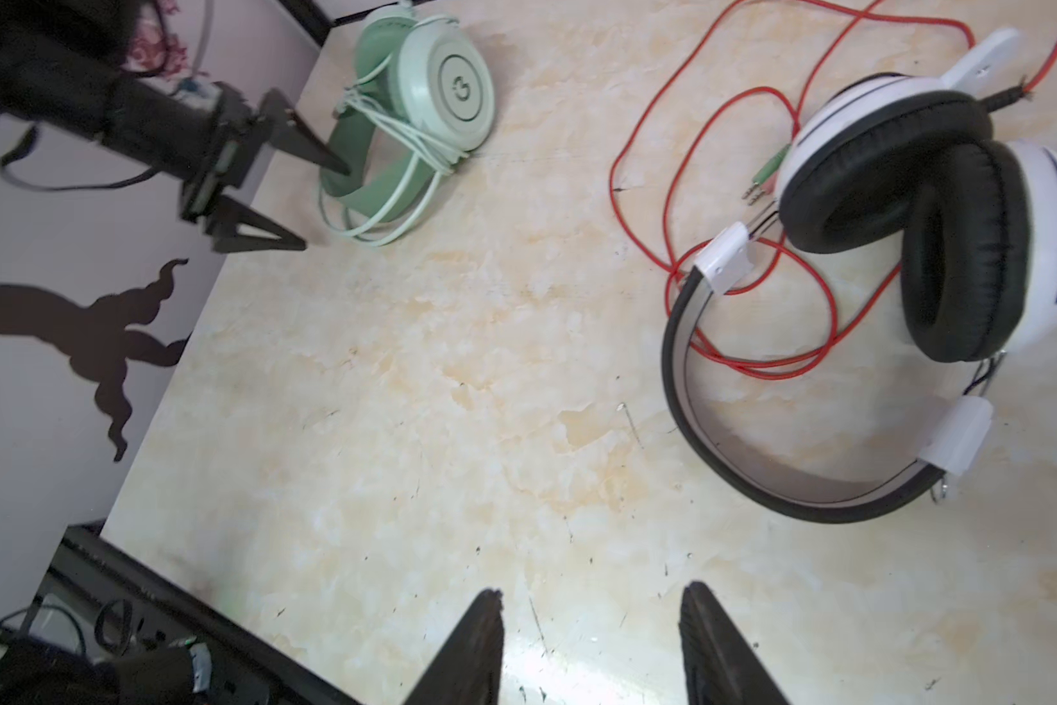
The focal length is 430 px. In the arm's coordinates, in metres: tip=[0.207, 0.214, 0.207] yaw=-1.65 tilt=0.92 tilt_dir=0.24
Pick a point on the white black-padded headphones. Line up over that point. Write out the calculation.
White black-padded headphones: at (925, 217)
Going straight down, the gripper lands at: (707, 569)
Offset right in the picture ≈ 0.140 m
Offset up in the picture ≈ 0.165 m
Picture right, in the arm's axes = (cos(yaw), sin(yaw)) = (cos(-1.65), sin(-1.65)) = (-0.079, -0.997)
Picture up, in the arm's axes = (-sin(yaw), cos(yaw)) = (0.997, -0.079)
Move = offset right × picture right + offset up × picture up = 0.140 × (-0.079, -0.997) + 0.165 × (0.997, -0.079) = (0.153, -0.153) m
Target = tip + move = (0.207, 0.214) + (0.153, -0.153) = (0.360, 0.061) m
Distance to move = √(0.153² + (-0.153)²) = 0.216 m
Lined up before moving (within 0.02 m)? 0.216 ≥ 0.02, so no
